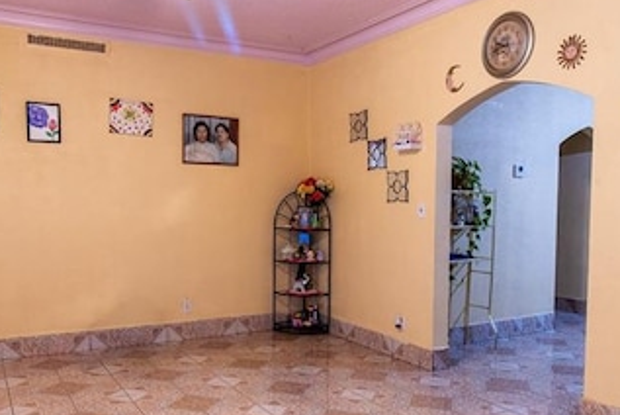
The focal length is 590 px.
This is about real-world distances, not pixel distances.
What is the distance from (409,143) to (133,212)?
2595mm

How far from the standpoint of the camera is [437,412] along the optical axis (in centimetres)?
377

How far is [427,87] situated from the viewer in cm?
484

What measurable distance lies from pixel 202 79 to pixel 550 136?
3665mm

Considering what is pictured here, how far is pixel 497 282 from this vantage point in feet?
19.8

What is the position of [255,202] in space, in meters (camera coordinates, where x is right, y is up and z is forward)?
(-0.57, 0.03, 6.14)

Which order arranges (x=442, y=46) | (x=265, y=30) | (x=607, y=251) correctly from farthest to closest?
(x=265, y=30)
(x=442, y=46)
(x=607, y=251)

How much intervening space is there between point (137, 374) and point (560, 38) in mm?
3808

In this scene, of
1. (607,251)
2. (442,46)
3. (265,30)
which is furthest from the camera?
(265,30)

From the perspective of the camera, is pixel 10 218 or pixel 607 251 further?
pixel 10 218

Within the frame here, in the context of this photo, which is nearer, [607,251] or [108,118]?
[607,251]

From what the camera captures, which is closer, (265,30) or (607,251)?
(607,251)

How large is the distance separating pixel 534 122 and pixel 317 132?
89.0 inches

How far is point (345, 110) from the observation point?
5888 millimetres

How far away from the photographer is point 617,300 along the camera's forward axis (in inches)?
136

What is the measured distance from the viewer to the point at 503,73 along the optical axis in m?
4.16

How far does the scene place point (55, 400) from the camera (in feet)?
12.7

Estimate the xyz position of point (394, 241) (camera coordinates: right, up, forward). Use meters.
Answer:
(0.74, -0.32, 5.22)

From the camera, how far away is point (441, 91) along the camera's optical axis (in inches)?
185

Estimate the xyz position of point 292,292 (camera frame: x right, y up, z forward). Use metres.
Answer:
(-0.18, -0.88, 5.98)

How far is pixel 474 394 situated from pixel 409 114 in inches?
90.9

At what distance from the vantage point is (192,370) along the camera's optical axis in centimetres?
464

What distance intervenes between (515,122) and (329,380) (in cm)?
338
